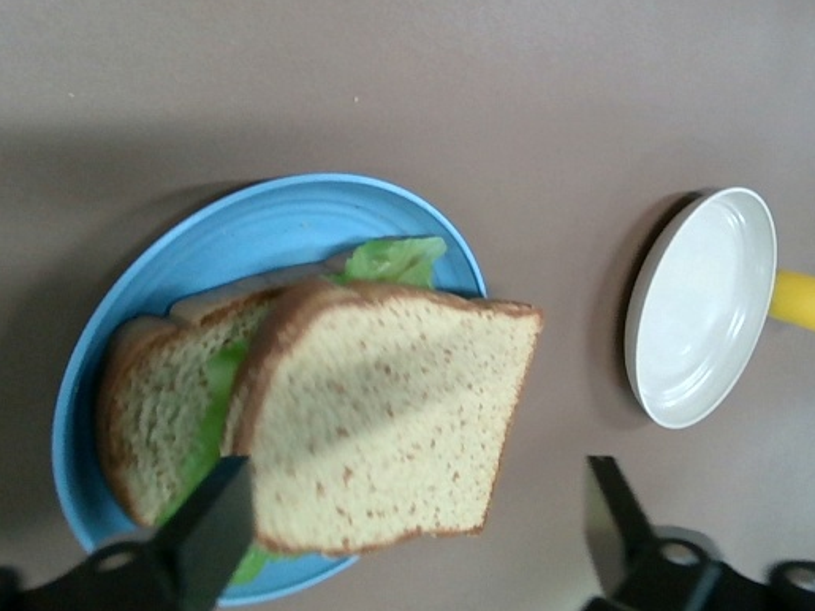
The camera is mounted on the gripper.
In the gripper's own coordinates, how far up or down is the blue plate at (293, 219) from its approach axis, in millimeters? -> About 63 millimetres up.
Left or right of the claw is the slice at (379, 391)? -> Left, that's it.
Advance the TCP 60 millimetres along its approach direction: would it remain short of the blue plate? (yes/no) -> Yes.
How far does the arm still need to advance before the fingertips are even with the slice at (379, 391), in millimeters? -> Close to 85 millimetres.
